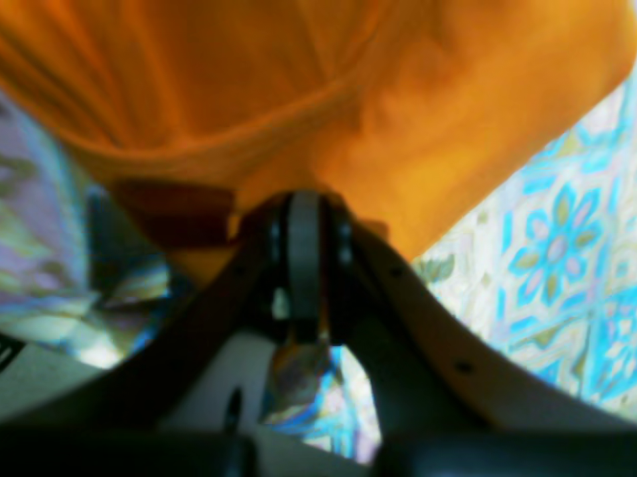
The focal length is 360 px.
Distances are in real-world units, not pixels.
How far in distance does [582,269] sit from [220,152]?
0.220m

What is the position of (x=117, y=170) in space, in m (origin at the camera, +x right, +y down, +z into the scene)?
(-0.058, -0.020, 0.105)

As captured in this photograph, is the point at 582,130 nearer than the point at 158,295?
No

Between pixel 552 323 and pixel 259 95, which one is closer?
pixel 259 95

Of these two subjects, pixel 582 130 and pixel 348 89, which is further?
pixel 582 130

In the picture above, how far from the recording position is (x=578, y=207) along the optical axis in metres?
0.201

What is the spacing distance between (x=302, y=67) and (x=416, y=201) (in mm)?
61

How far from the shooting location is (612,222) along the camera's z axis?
216 millimetres

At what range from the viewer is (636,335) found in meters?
0.264

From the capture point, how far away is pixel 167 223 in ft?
0.381

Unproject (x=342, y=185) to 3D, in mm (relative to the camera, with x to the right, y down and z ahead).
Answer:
(8, -18, 127)

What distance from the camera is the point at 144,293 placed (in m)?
0.127

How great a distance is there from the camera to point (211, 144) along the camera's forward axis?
0.110 meters

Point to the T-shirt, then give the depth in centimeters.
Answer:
[300,86], 11.8 centimeters

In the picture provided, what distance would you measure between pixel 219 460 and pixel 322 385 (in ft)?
0.459

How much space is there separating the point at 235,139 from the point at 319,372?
0.110 m

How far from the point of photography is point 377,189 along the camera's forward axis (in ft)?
0.427

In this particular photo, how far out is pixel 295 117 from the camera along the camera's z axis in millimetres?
120
